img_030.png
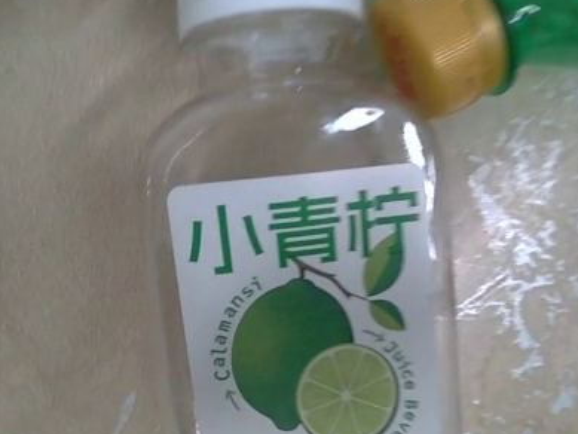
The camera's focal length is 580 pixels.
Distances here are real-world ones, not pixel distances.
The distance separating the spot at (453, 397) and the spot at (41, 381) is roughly 11.6 cm.
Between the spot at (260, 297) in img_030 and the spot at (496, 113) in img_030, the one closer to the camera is the spot at (260, 297) in img_030.
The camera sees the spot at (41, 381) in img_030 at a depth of 15.4 cm.
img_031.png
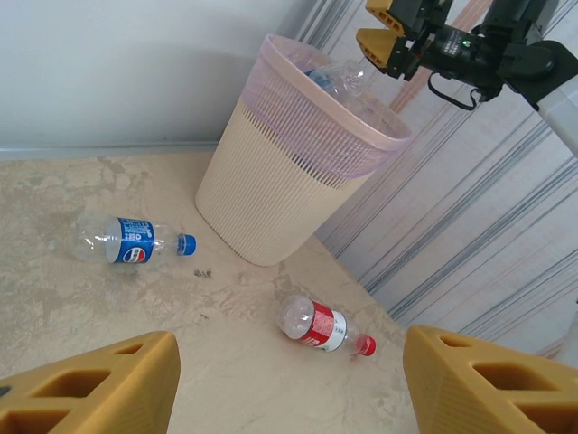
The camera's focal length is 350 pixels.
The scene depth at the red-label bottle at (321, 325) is 49.1 cm.
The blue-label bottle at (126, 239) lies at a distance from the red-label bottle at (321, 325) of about 28.0 cm.
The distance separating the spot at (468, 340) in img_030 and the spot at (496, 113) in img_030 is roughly 6.5 cm.
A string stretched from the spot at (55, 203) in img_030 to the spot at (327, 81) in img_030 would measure 7.8 cm.
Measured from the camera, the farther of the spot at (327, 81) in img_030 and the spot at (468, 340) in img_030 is the spot at (468, 340) in img_030.
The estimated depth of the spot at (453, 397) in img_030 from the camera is 16.5 cm.
